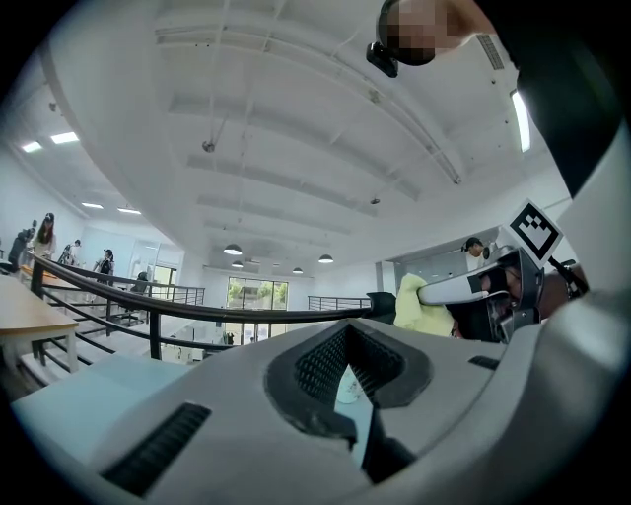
For the surface at (x=418, y=208) versus the surface at (x=395, y=172), the deeper object is the surface at (x=418, y=208).
The surface at (x=352, y=190) sits deeper in the scene than the surface at (x=407, y=129), by 207 cm.
Of the surface at (x=255, y=289) and the surface at (x=330, y=216), the lower depth value goes to the surface at (x=330, y=216).
The camera's distance to the surface at (x=256, y=265) comes out to 692 cm.
